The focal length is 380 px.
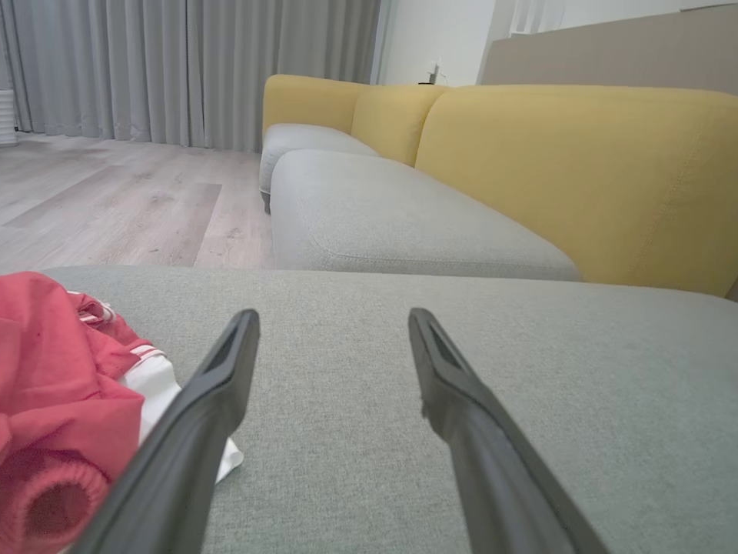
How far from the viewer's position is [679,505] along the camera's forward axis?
8.87 inches

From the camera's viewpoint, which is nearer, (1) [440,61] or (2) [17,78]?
(1) [440,61]

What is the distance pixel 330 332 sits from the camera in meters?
0.318

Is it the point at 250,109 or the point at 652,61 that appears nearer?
the point at 652,61

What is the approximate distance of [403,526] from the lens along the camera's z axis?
182mm

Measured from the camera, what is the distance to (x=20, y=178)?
1.745m

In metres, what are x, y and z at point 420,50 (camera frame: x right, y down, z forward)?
(0.321, -1.418, 2.423)

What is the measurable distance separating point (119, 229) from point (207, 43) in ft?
7.812

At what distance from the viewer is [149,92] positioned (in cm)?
299.5

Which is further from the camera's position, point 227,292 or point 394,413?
point 227,292

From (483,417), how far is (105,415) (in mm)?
152

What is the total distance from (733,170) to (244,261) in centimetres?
123.6

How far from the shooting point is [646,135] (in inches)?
28.74

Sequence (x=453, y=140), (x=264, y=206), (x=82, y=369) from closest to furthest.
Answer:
(x=82, y=369), (x=453, y=140), (x=264, y=206)

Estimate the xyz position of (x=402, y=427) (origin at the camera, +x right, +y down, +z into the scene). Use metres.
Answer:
(0.021, 0.095, 0.235)

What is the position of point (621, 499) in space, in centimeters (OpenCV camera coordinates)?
(14.7, 13.0, 22.0)

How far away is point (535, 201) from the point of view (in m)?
0.969

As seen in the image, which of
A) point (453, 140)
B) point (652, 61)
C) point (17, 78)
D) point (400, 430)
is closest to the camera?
point (400, 430)

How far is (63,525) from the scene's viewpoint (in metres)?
0.120

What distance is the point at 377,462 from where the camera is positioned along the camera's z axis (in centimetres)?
21.0

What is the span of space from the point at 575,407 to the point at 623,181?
64.6cm

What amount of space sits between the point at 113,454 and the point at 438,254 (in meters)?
0.593

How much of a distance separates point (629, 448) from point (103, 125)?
12.863 ft
